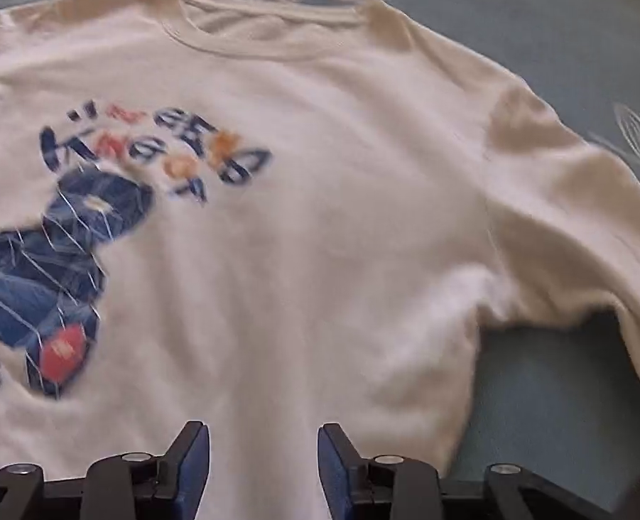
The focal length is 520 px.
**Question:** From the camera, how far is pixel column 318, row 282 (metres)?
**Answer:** Estimated at 0.228 m.

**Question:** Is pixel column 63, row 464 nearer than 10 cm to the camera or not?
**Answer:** No.

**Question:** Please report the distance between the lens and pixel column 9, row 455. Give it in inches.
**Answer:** It's about 7.1 in away.

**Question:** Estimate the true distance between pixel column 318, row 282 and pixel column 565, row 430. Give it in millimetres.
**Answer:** 124 mm or so.

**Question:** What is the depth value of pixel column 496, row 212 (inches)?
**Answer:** Depth: 9.7 in.

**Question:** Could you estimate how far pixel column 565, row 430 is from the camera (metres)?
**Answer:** Maybe 0.197 m.

